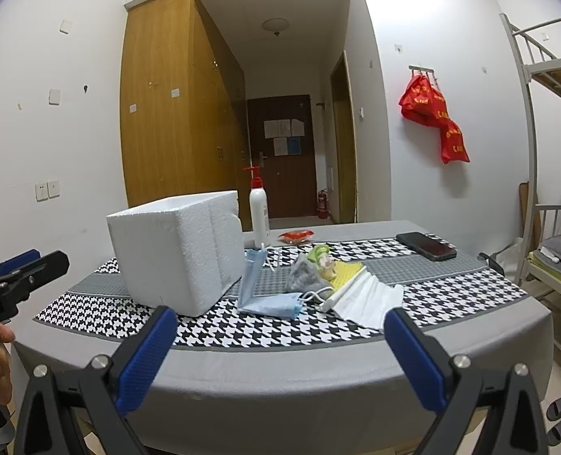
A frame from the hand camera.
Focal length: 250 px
Operator: If you stretched a string from the spot at (194,131) straight to the spot at (323,429), how long would it be, in feet? Reply in plain English.
Robot: Close to 5.8 ft.
Operator: Which is more close to camera, the spot at (352,362) or the spot at (337,56)? Reply in plain English.
Robot: The spot at (352,362) is in front.
Operator: Is the spot at (221,402) nearer to the camera than the spot at (293,104), or the other way round? Reply in plain English.
Robot: The spot at (221,402) is closer.
Operator: how far away is the spot at (352,362) from the spot at (264,75)
I need it in feet. Reply in plain English.
Robot: Best guess: 14.4 ft.
Operator: Say how far the spot at (221,402) is from the spot at (337,56). I need it in feet. Reply in plain English.
Robot: I'd say 9.9 ft.
Operator: Which is farther away in this picture, the spot at (264,75) or the spot at (194,131)? Reply in plain English.
Robot: I think the spot at (264,75).
